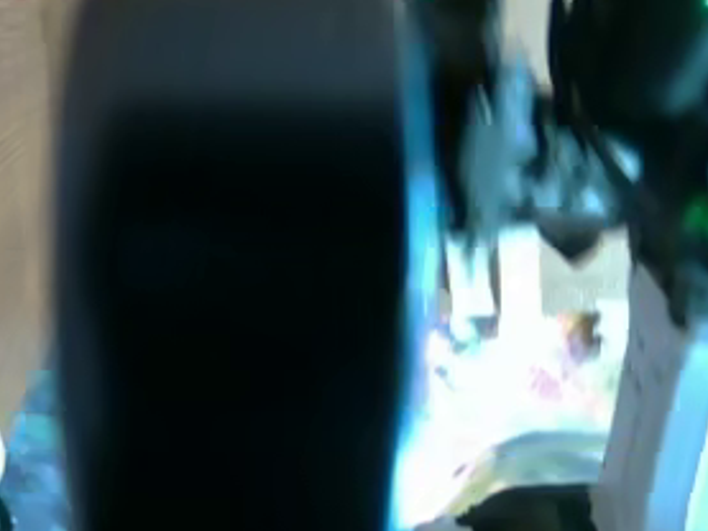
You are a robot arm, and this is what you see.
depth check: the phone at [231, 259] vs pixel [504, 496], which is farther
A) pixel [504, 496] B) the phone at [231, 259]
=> A
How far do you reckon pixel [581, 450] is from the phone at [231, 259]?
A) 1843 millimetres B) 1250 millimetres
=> B
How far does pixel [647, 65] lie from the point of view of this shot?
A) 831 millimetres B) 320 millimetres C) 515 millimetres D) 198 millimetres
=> B
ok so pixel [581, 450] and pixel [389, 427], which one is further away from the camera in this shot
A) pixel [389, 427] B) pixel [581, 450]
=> B
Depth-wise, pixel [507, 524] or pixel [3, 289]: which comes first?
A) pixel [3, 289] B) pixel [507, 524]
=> B
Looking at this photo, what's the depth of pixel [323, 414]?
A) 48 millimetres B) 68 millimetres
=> A
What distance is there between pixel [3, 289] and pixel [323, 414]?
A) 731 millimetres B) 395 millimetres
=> A
